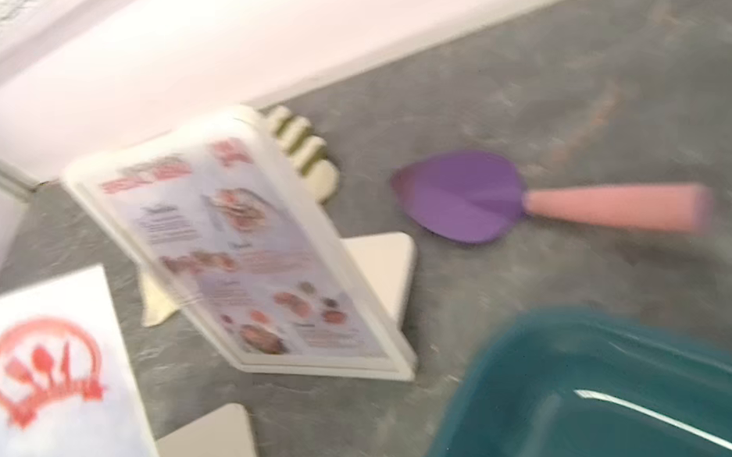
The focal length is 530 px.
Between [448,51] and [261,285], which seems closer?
[261,285]

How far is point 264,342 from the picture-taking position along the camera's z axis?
39.7 centimetres

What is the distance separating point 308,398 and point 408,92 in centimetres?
27.0

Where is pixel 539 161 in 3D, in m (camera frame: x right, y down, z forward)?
(0.122, -0.047, 0.401)

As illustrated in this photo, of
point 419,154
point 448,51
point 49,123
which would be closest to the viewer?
point 419,154

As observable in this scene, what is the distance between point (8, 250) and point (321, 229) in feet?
2.450

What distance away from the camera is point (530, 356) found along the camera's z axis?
0.305m

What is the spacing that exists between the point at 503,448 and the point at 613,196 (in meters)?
0.154

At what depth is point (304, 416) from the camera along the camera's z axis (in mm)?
401

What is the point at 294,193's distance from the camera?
0.889 ft

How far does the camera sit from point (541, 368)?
1.025 ft

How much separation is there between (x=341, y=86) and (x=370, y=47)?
0.048 metres

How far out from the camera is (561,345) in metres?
0.303

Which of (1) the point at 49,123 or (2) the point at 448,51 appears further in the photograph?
(1) the point at 49,123

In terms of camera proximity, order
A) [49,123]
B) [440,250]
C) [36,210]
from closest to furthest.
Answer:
[440,250] < [49,123] < [36,210]

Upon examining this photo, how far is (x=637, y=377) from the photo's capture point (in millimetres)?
297

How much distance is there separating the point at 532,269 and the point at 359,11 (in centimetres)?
28.7

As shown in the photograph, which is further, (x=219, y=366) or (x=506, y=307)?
(x=219, y=366)

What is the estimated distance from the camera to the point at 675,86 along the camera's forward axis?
37.8 centimetres

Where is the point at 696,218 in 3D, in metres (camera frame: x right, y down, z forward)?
(0.171, -0.006, 0.306)

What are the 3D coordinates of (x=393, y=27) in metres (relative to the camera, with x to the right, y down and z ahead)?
(0.024, -0.186, 0.521)

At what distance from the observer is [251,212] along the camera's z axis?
288 mm

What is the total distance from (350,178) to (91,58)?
365mm
